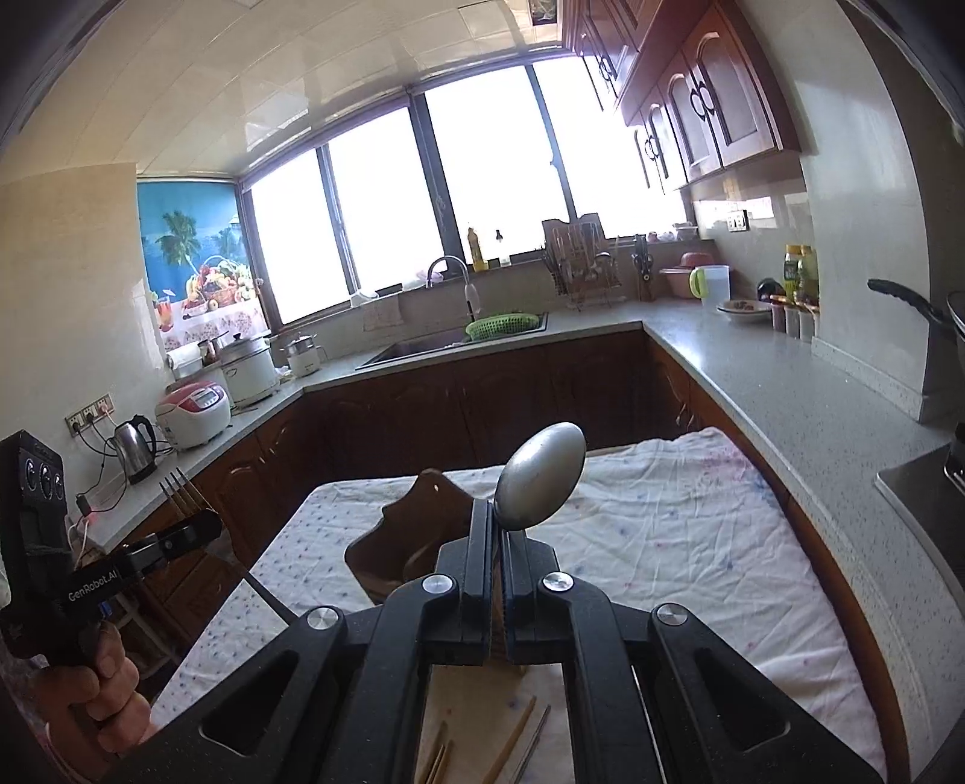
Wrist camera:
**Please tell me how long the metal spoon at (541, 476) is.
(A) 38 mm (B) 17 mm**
(A)

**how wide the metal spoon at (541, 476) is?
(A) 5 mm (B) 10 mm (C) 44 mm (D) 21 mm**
(D)

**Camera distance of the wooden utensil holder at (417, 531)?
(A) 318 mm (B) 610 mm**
(A)

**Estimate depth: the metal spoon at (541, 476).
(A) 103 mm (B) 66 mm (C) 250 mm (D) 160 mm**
(A)

